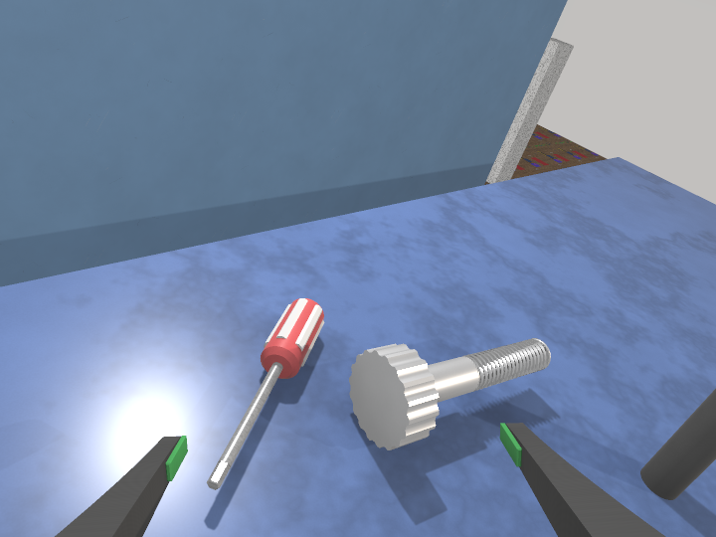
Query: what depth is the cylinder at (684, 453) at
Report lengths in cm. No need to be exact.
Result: About 27 centimetres.
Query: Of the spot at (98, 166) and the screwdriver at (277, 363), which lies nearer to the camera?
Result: That's the screwdriver at (277, 363).
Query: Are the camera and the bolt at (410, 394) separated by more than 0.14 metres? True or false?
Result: true
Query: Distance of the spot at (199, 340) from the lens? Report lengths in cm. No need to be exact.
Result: Approximately 29 centimetres.
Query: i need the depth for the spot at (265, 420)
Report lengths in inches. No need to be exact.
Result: That's 10 inches.
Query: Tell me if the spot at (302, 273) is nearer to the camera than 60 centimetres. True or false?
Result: true
